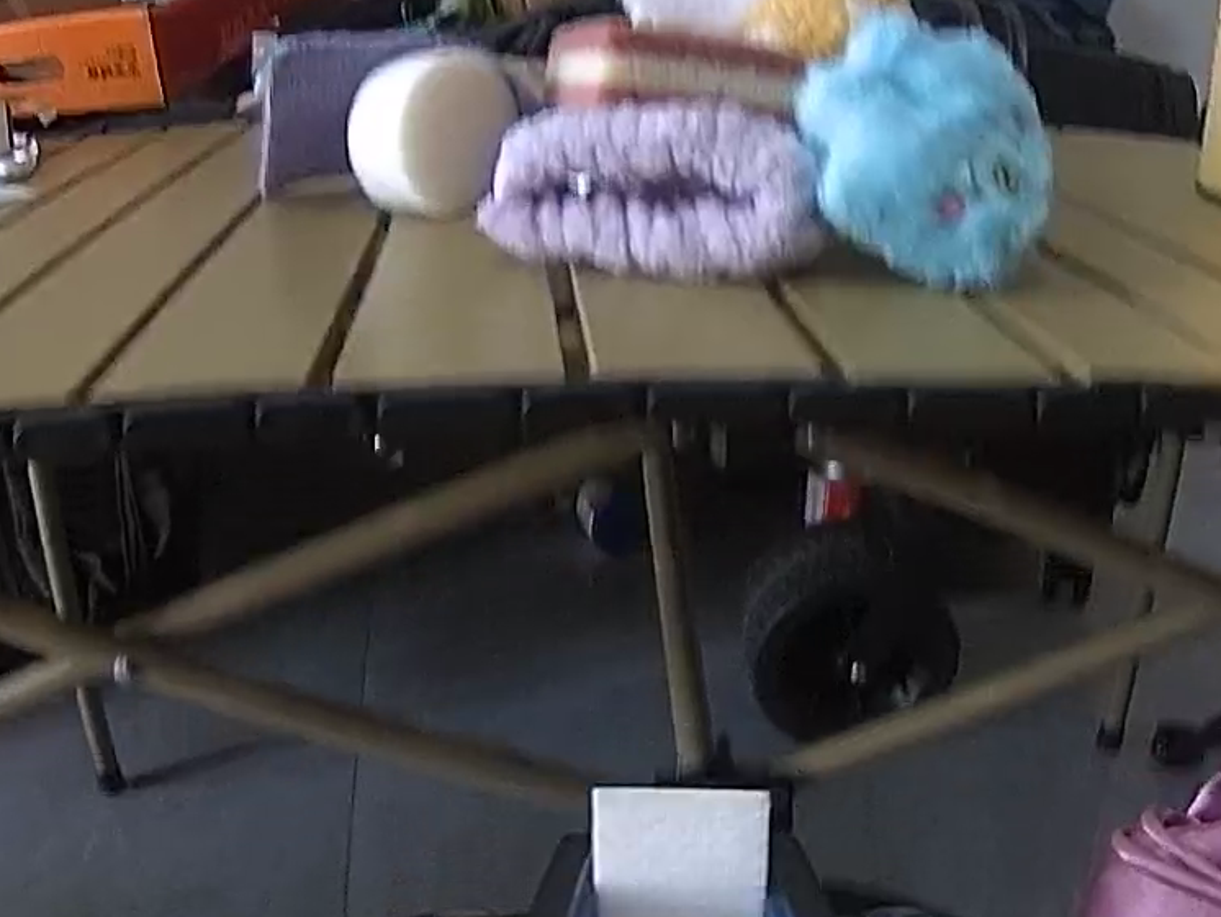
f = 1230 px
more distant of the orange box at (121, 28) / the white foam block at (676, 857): The orange box.
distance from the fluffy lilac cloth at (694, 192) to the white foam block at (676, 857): 26.0 cm.
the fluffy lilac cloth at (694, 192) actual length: 9.5 cm.
